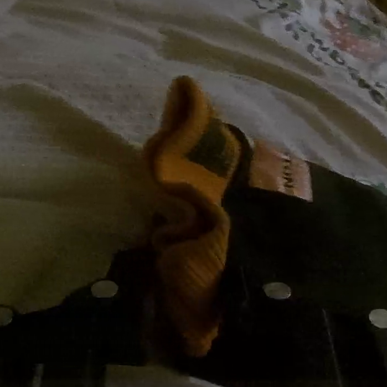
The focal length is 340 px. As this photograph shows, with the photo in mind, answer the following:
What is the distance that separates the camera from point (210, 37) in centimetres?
21.7

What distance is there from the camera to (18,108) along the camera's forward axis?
0.127 m

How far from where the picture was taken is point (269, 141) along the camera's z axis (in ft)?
0.641

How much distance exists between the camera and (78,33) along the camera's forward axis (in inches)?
6.79

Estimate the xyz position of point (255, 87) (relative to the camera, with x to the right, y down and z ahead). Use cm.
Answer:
(4.1, -6.8, 21.2)

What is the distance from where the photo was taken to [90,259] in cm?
12.3

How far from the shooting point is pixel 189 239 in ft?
0.327

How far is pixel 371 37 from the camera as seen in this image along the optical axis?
1.179 ft

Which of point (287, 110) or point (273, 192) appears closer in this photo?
point (273, 192)

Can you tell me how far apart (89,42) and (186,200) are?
124 mm

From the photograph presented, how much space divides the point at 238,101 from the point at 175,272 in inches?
5.28

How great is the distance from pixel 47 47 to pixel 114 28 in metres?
0.050

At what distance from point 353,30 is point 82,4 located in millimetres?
324

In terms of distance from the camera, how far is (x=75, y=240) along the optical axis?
0.123m

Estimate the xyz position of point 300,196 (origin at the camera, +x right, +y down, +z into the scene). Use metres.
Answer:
(0.057, 0.003, 0.177)

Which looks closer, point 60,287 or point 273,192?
point 60,287

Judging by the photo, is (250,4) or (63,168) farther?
(250,4)

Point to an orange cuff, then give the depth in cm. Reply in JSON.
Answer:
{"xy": [190, 234], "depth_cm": 10.1}
